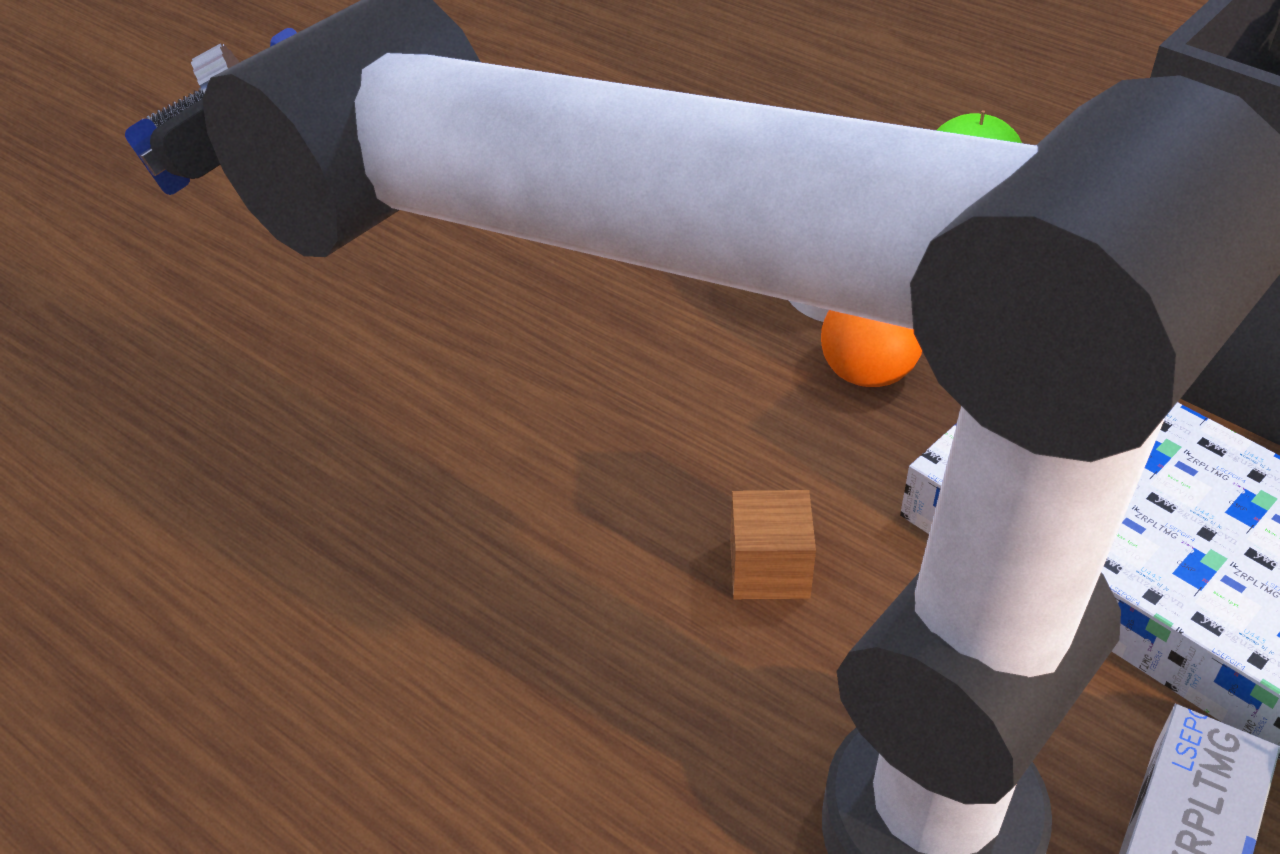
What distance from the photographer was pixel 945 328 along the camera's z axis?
37.5 centimetres

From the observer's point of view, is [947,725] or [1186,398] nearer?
[947,725]

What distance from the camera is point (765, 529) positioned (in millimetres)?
710

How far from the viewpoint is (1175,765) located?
611 millimetres

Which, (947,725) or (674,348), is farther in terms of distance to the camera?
(674,348)

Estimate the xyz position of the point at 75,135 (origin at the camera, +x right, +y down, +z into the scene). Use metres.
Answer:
(-0.457, -0.236, 1.067)

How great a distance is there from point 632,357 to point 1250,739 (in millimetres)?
430

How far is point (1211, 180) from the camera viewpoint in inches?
13.74

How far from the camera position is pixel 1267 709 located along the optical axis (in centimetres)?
64.1

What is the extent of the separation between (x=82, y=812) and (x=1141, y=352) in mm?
552

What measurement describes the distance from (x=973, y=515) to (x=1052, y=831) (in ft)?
0.887

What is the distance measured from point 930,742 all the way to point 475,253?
1.827 feet

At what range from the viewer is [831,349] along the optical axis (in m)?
0.820

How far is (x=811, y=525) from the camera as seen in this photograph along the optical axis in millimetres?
711

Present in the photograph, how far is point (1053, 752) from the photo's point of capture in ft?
2.166

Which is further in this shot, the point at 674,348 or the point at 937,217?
the point at 674,348

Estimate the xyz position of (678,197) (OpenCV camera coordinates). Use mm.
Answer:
(12, -73, 419)
